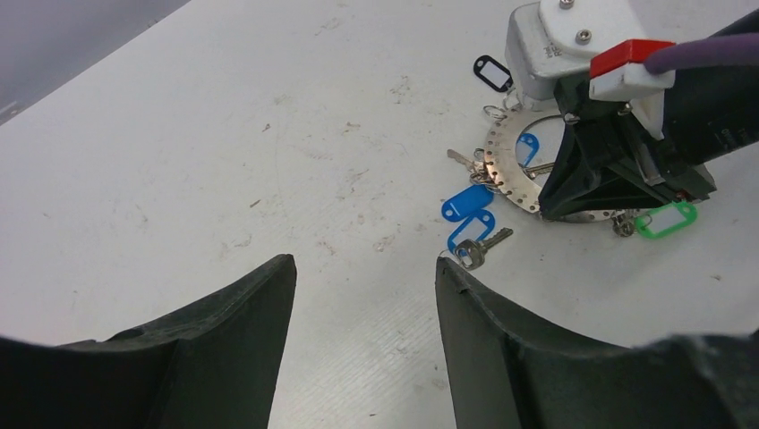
Input: Suppose someone nudged the silver key near (470, 250) farther from the gripper. In the camera's view, would it shift left or right?
A. left B. right
Output: B.
Input: A point one quarter of the way from the blue tag near (473, 198) toward the green tag near (665, 219) lies on which side of the blue tag near (473, 198), left or right?
A. left B. right
Output: B.
Input: Which way should the green tag near (665, 219) slide to get farther from the centre of the photo, right or left?
A. left B. right
Output: B.
